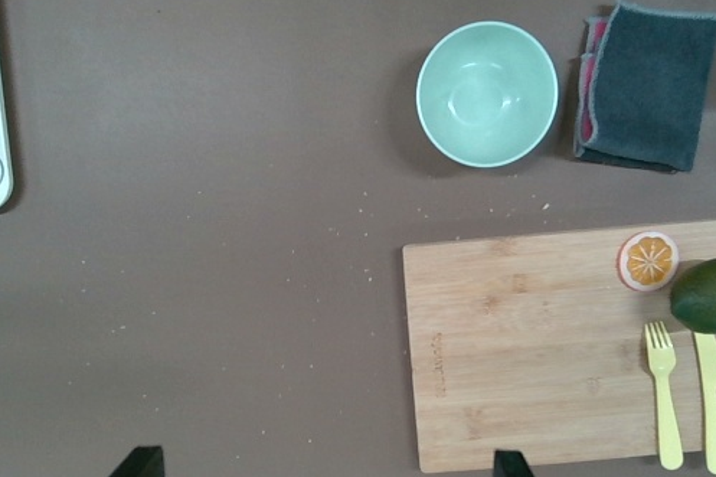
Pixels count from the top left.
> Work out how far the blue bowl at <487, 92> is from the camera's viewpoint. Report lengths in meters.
0.509 m
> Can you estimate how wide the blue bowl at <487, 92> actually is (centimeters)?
11.9 cm
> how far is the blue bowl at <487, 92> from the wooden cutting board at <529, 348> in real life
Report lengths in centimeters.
24.8 cm
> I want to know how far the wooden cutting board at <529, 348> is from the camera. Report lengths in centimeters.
55.0 cm
